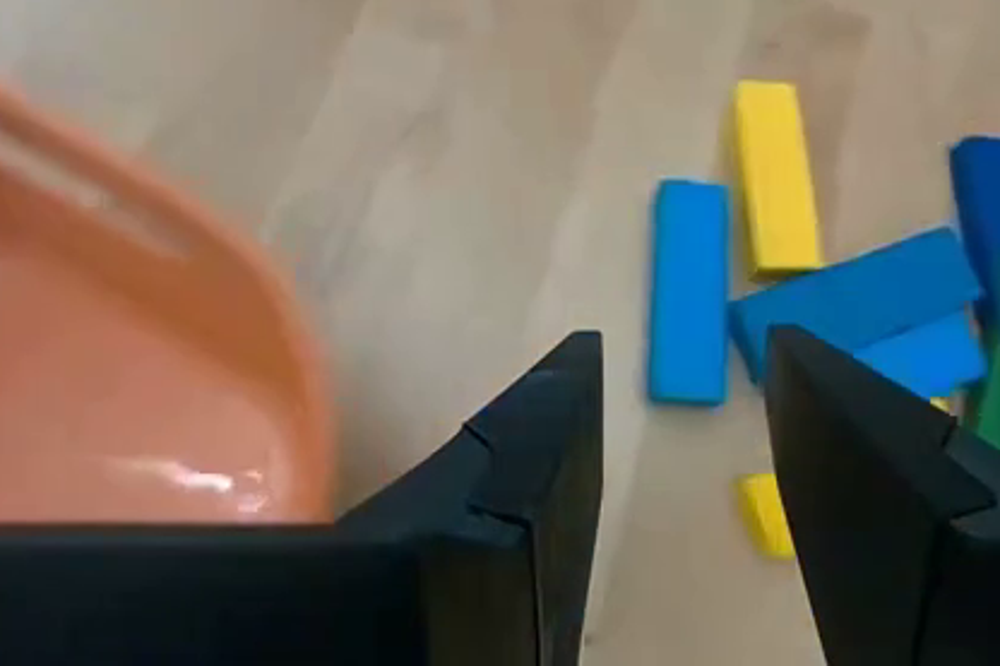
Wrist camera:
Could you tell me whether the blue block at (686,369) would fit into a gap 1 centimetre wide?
No.
